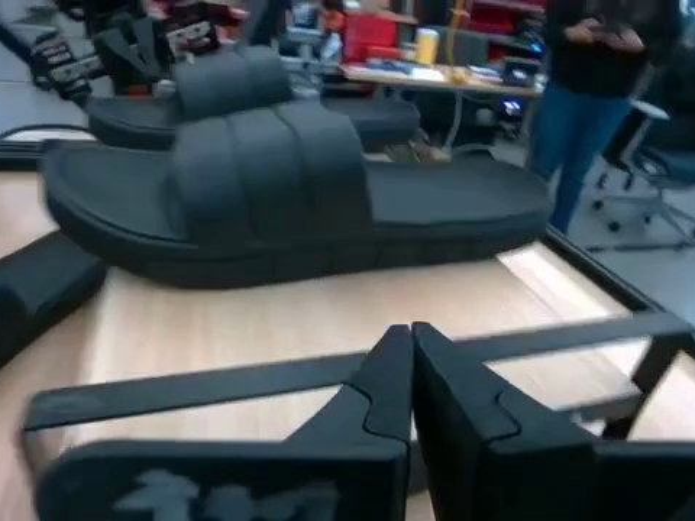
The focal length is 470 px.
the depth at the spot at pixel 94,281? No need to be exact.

That's 42 cm.

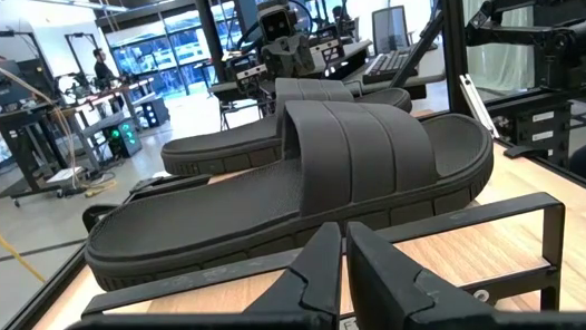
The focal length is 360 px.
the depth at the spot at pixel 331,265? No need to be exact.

That's 7 cm.

